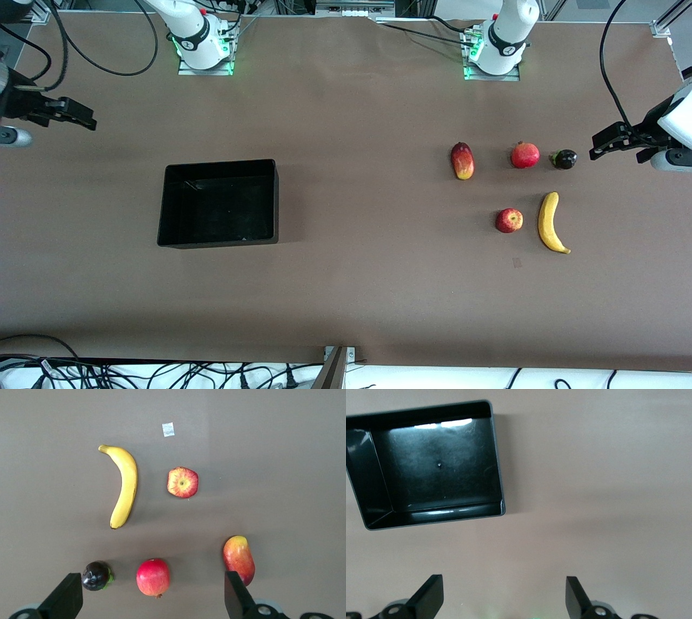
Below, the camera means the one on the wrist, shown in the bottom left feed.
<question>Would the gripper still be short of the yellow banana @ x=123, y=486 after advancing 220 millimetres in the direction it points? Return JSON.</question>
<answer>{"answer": true}</answer>
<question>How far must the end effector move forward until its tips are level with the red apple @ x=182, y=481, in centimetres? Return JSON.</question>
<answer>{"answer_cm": 34.9}</answer>
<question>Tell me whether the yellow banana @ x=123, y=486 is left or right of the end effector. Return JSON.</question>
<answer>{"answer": "left"}</answer>
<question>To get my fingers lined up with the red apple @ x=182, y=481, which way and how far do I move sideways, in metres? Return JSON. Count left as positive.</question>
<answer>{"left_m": -0.035}</answer>
